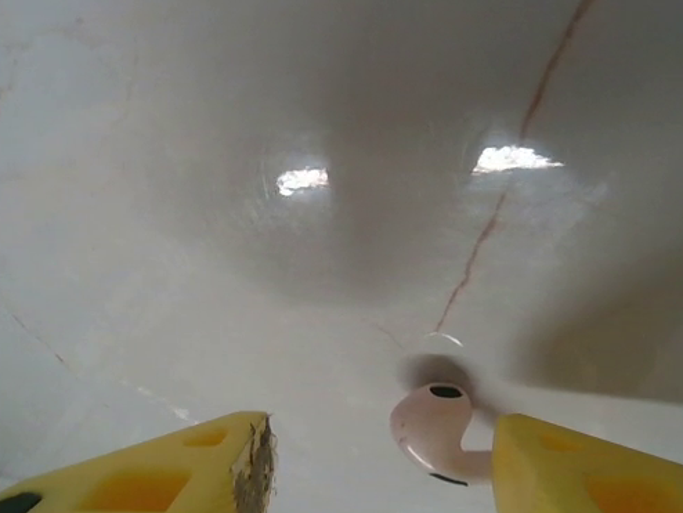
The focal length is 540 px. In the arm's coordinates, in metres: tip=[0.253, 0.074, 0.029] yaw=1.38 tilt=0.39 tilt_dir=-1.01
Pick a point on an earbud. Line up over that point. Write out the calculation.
Earbud: pixel (427, 423)
Where the gripper would land: (406, 363)
Gap right in the image ≈ 0.007 m
Gap up in the image ≈ -0.005 m
Image right, in the arm's axes = (cos(yaw), sin(yaw)) = (cos(1.38), sin(1.38)) = (0.190, 0.982)
Image up, in the arm's axes = (-sin(yaw), cos(yaw)) = (-0.982, 0.190)
Move = gap right * image right + gap up * image up = 0.007 * (0.190, 0.982) + (-0.005) * (-0.982, 0.190) = (0.006, 0.006) m
Goal = tip + move = (0.253, 0.074) + (0.006, 0.006) = (0.259, 0.080) m
Distance to move = sqrt(0.006^2 + 0.006^2) = 0.008 m
Lined up before moving (within 0.02 m)? 0.008 < 0.02, so yes
